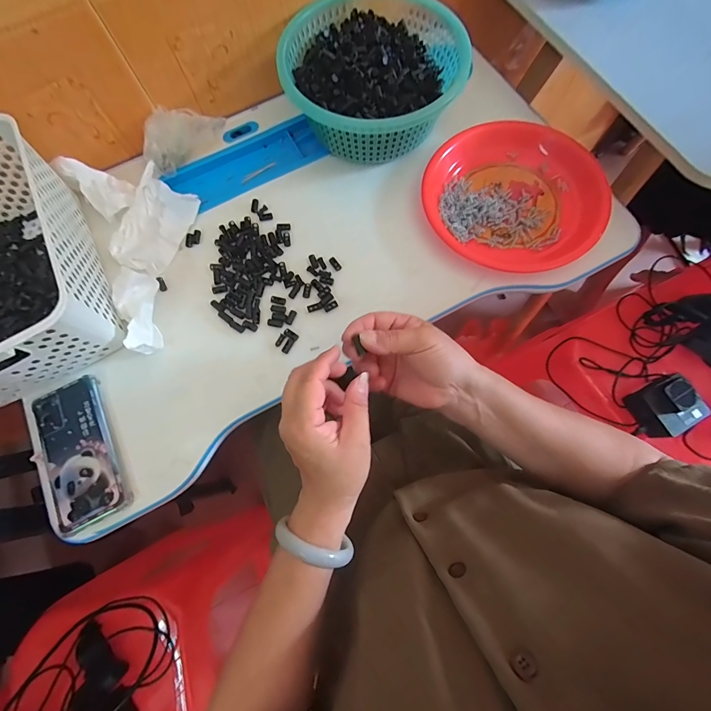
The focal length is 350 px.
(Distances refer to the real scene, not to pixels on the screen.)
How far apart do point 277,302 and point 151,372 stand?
173mm

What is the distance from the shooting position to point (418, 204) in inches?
18.12

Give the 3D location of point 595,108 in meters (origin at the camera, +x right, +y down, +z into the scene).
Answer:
(0.719, -0.740, 1.035)

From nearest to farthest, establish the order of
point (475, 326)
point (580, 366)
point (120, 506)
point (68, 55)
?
point (120, 506), point (68, 55), point (580, 366), point (475, 326)

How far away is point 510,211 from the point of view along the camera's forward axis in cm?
46.5

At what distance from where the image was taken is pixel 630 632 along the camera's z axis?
188 mm

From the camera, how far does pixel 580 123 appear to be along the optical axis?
44.21 inches

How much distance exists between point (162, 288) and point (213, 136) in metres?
0.25

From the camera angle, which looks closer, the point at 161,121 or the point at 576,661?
the point at 576,661

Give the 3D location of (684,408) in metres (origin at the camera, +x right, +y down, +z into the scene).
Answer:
(0.507, 0.081, 0.533)

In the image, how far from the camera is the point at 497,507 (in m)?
0.31

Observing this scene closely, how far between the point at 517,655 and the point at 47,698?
2.188 ft

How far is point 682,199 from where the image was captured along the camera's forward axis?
0.79m

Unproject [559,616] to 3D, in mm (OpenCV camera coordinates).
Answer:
(123, 157, 208)

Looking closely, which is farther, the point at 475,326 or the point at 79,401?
the point at 475,326

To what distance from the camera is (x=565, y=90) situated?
107.5 centimetres

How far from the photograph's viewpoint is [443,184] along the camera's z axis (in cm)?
48.0

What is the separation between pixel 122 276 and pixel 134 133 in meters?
0.26

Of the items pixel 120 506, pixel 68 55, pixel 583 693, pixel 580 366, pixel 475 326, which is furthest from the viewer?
pixel 475 326

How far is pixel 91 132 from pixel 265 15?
0.29 m

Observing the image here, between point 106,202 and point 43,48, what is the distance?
16.7 centimetres

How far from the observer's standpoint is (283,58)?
447 mm
